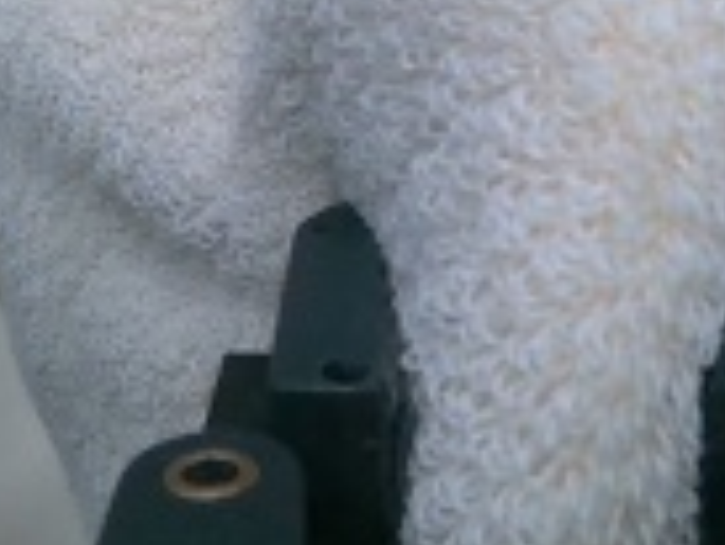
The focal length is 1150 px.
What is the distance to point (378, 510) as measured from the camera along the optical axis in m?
0.079

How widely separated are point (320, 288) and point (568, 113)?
0.023 m

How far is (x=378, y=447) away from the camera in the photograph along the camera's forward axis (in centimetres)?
7.8

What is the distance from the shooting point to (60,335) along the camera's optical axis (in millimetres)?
118

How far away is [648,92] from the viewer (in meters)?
0.082

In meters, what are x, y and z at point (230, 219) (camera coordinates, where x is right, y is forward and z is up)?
(-0.012, 0.104, 0.005)

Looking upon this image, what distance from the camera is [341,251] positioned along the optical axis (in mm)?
93

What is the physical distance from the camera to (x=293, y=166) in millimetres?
100

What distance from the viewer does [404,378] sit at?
0.277 ft

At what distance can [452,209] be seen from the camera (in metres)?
0.085

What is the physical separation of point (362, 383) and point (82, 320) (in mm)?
47

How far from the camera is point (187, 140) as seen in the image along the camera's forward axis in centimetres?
10.4

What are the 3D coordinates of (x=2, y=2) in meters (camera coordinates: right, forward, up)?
(-0.034, 0.109, 0.026)

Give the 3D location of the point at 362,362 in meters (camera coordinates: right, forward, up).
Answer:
(0.000, 0.080, -0.006)

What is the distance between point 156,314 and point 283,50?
0.098ft
